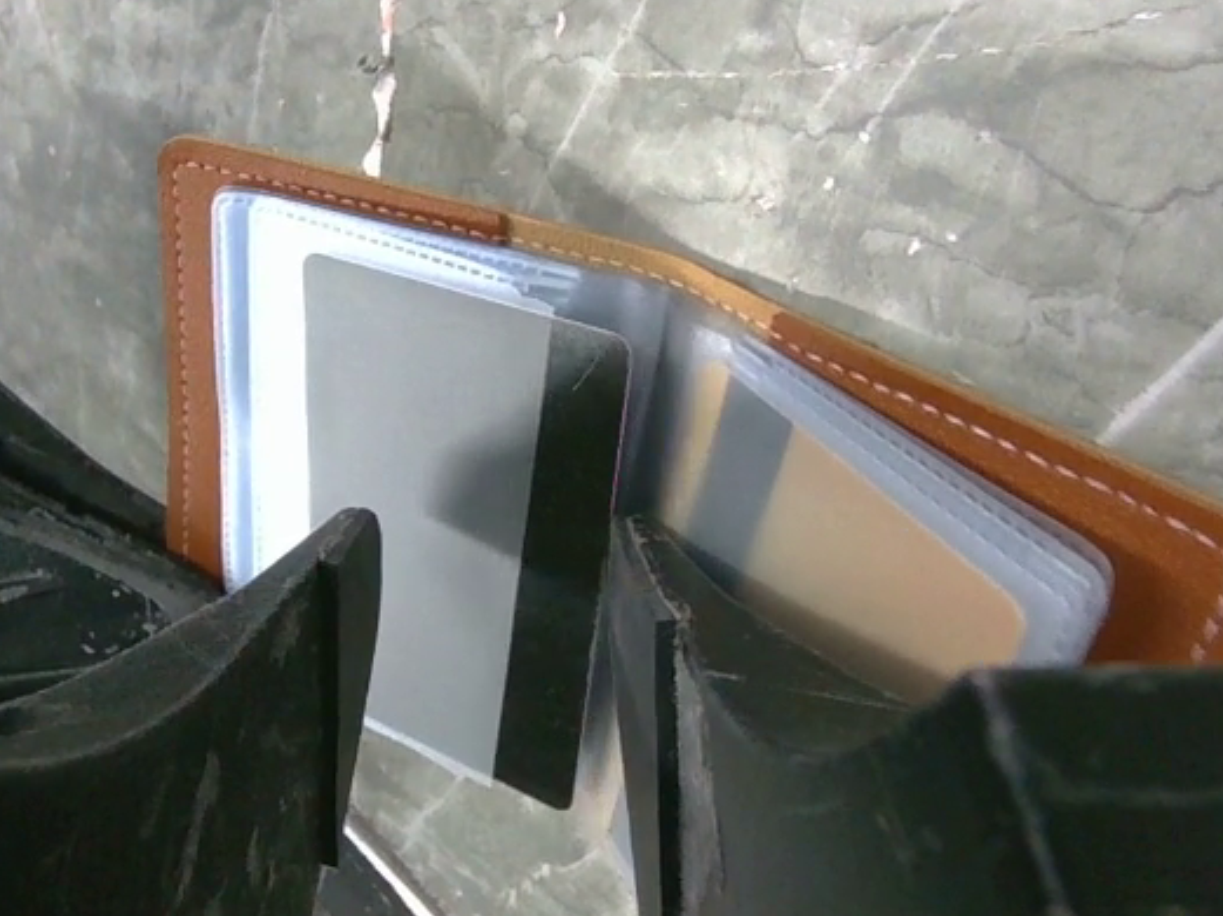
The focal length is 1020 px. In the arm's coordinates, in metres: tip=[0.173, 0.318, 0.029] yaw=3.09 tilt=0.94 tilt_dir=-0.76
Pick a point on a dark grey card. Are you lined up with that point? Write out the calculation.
Dark grey card: pixel (461, 386)
Spot straight below the gripper: (508, 532)
Error right in the image ≈ -0.007 m
Error up in the image ≈ 0.022 m
Image right, in the arm's axes = (cos(yaw), sin(yaw)) = (cos(3.09), sin(3.09)) = (-0.999, 0.052)
Image up, in the arm's axes = (-sin(yaw), cos(yaw)) = (-0.052, -0.999)
Move = error right × image right + error up × image up = -0.007 × (-0.999, 0.052) + 0.022 × (-0.052, -0.999) = (0.006, -0.022) m
New position = tip + move = (0.173, 0.318) + (0.006, -0.022) = (0.179, 0.296) m
Distance to move = √(0.006² + (-0.022)²) = 0.023 m
Lined up (within 0.02 m)? 0.023 ≥ 0.02, so no
